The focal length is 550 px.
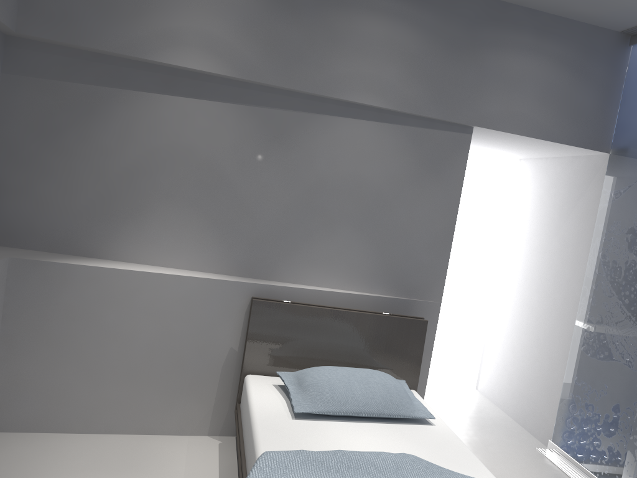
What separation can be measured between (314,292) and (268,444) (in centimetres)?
112

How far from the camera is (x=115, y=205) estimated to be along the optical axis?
304cm

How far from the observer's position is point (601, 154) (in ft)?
11.9

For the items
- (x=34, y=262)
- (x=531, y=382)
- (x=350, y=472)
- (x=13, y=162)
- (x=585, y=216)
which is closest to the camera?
(x=350, y=472)

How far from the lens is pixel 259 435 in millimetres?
2286

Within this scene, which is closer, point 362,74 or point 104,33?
point 104,33

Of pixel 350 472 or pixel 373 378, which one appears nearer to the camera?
pixel 350 472

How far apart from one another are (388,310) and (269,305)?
2.53ft

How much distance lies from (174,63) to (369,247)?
151 cm

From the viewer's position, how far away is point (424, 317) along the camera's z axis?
3432 mm

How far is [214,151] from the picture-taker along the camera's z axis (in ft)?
10.2

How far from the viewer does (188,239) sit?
10.3 feet

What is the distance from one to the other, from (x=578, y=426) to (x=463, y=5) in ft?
8.74

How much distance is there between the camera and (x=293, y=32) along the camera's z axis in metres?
3.04

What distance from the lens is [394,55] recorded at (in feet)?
10.4

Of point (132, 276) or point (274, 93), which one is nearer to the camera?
point (132, 276)

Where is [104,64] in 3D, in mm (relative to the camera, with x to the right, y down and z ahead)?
(-1146, -933, 2950)

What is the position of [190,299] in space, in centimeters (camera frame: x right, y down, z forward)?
(-69, 33, 300)

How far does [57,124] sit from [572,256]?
3.32 metres

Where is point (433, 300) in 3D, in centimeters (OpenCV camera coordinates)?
(72, 39, 344)

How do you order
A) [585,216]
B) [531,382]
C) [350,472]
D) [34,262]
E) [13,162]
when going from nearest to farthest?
[350,472] → [34,262] → [13,162] → [585,216] → [531,382]

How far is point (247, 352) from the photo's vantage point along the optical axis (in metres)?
3.03

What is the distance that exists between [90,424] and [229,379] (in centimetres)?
75
